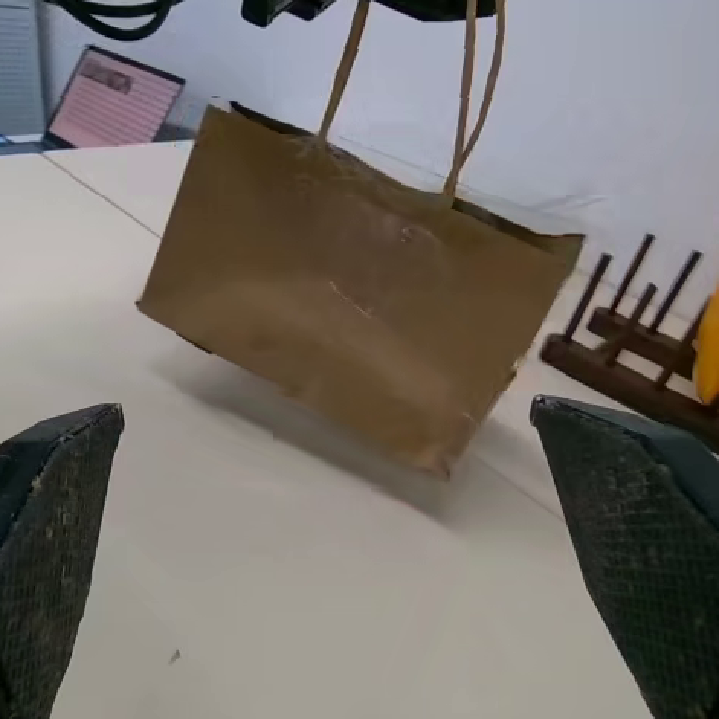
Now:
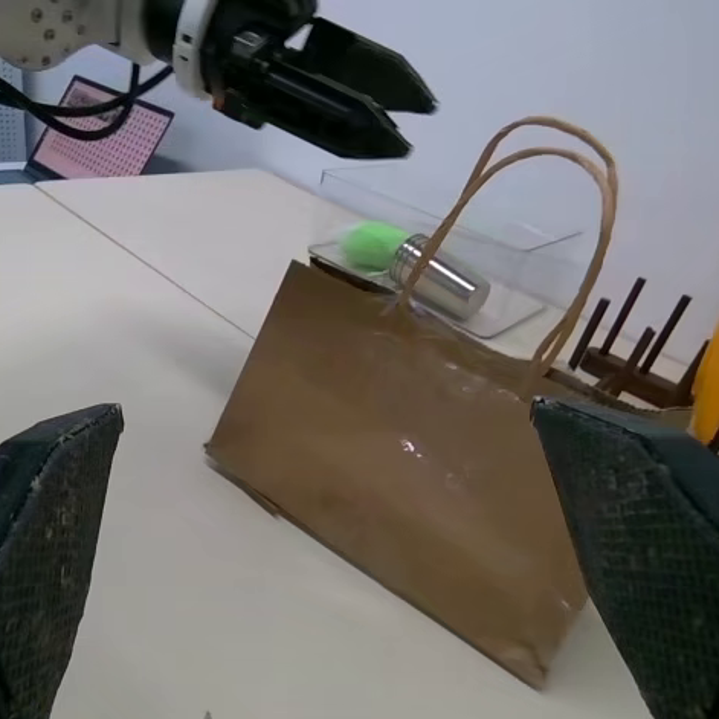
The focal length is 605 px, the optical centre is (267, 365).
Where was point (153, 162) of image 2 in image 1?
[164, 130]
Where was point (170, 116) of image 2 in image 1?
[181, 83]
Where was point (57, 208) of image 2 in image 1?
[63, 176]
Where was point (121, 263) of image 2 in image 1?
[122, 228]
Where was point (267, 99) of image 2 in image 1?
moved
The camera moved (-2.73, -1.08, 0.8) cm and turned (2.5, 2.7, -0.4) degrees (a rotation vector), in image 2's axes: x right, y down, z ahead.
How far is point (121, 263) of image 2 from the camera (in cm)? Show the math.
Same point in image 1: (122, 228)
Lens distortion: small
Without the rotation = (122, 228) rotated by (-2.5, -2.7, 0.4) degrees = (94, 253)
Shift in x = 94 - 121 = -27 px
Pixels from centre = 94 - 267 = -173 px
Depth = (focal length * move right - pixels from centre * move ahead) / shift = (605 * (-2.73) - (-173) * 0.8) / (-27) = (-1651.65 - (-138.4)) / (-27) = -1513.25 / (-27) = 56.0 cm
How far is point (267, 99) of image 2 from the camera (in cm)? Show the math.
Same point in image 1: it moved, so can't triangulate
Depth ≈ 25.7 cm
